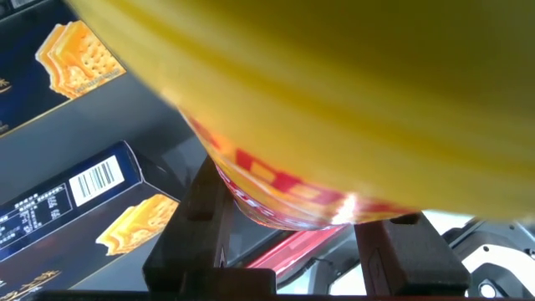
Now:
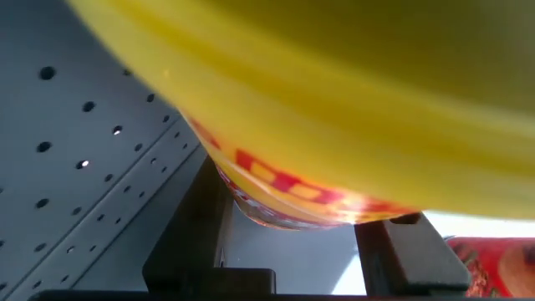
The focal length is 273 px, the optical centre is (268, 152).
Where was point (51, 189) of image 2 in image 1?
out of view
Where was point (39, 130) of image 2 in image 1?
out of view
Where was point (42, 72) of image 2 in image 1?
out of view
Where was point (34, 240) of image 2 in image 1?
out of view
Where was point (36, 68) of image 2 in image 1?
out of view
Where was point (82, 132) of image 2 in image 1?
out of view
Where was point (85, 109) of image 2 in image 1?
out of view
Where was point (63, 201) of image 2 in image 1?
out of view
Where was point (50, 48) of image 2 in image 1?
out of view
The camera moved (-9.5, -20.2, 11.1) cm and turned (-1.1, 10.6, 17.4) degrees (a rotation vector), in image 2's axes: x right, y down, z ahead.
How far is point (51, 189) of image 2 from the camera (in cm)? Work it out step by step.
Match in image 1: out of view, so can't triangulate
Depth by eye ≈ 12.7 cm
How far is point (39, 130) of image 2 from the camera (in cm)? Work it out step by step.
Match in image 1: out of view, so can't triangulate
Depth by eye ≈ 10.5 cm
